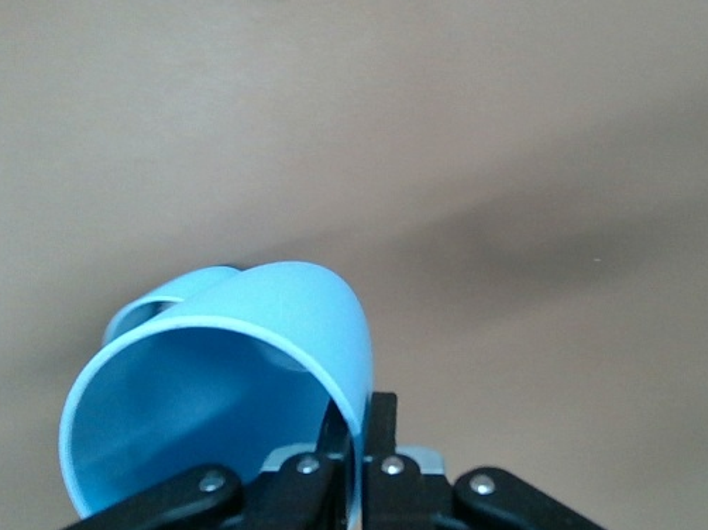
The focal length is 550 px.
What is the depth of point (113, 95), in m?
0.40
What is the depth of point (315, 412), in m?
0.22
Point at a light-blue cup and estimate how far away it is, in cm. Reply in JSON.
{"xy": [222, 367], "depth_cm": 21.1}
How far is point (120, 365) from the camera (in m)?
0.16
